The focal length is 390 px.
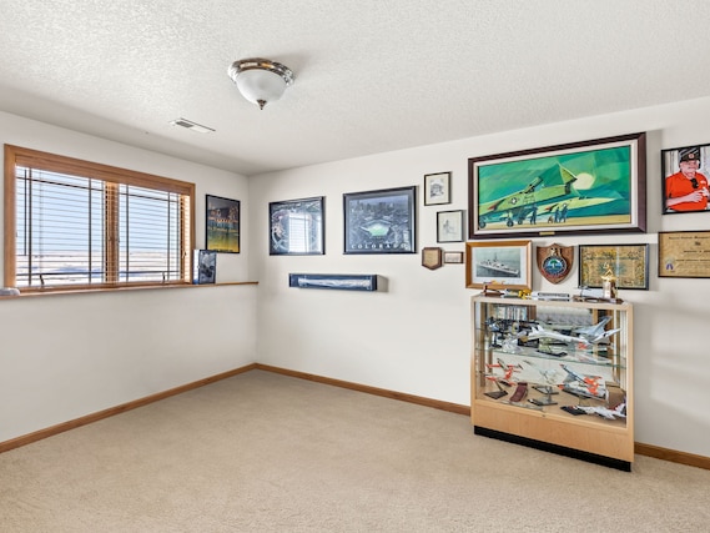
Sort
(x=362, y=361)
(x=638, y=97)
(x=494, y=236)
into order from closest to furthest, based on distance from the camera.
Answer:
1. (x=638, y=97)
2. (x=494, y=236)
3. (x=362, y=361)

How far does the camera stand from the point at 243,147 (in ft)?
12.3

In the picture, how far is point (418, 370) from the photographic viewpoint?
3792mm

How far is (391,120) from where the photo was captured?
3064mm

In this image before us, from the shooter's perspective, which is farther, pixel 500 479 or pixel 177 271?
pixel 177 271

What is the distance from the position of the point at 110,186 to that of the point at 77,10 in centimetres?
220

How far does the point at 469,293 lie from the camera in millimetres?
3513

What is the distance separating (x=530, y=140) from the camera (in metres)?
3.27

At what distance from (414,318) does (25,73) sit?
11.1 feet

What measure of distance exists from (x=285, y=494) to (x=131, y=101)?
108 inches

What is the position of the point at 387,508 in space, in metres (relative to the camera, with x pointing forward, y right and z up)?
(2.16, 0.18, -1.33)

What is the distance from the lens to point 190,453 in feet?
8.87

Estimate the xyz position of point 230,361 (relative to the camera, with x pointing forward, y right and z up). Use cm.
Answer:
(460, -149, -113)

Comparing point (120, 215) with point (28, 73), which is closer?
point (28, 73)

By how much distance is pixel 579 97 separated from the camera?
106 inches

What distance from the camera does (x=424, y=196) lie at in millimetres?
3749

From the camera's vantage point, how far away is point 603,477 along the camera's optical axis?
251cm

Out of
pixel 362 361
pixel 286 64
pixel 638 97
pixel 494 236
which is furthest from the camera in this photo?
pixel 362 361

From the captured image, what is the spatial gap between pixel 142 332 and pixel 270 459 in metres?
1.88

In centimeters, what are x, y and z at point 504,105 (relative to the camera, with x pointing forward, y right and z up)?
(280, 105, 114)

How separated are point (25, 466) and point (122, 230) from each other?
6.68ft

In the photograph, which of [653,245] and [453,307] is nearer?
[653,245]

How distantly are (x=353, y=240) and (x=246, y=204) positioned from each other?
5.58 feet
